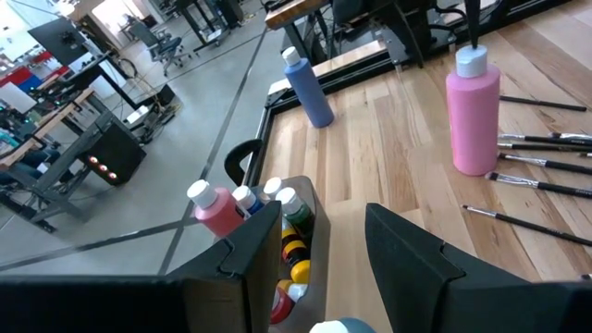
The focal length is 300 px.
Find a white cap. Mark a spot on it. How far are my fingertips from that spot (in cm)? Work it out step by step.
Where the fingertips would meet: at (325, 221), depth ≈ 11.0 cm
White cap: at (472, 56), depth ≈ 29.2 cm
Forward = object depth - fingertip depth = 29.2 - 11.0 = 18.2 cm
Right of the fingertips ≈ 16.1 cm
Down from the fingertips ≈ -12.9 cm
Straight-line distance = sqrt(forward^2 + right^2 + down^2) = sqrt(18.2^2 + 16.1^2 + (-12.9)^2) = 27.5 cm
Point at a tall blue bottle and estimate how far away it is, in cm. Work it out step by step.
Position in the image: (299, 72)
Opposite edges: (287, 48), (324, 126)
Apparent size = sqrt((324 - 287)^2 + (126 - 48)^2) = 86 px
True size ≈ 16.8 cm
Depth = focal length * true size / apparent size = 300 * 16.8 / 86 = 58.6 cm
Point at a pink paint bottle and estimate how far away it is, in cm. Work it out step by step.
Position in the image: (474, 81)
Opposite edges: (449, 110), (498, 110)
Apparent size = 498 - 449 = 49 px
True size ≈ 5.1 cm
Depth = focal length * true size / apparent size = 300 * 5.1 / 49 = 31.2 cm
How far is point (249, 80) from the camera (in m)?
3.54
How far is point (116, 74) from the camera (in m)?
4.45
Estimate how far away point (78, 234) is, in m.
2.79
